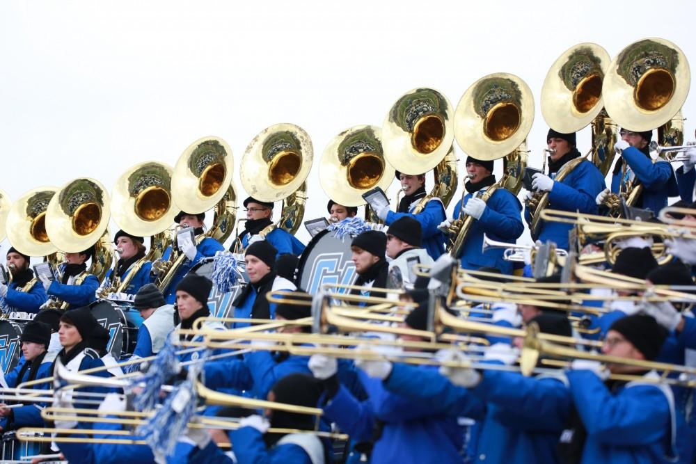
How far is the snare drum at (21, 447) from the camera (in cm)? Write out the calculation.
Edge pixels: (0, 445), (43, 445)
Physical size ≈ 34.2 cm
Size in pixels = 43 - 0 = 43 px
Focal length ≈ 2340 px
Depth = focal length × physical size / size in pixels = 2340 × 34.2 / 43 = 1861.1 cm
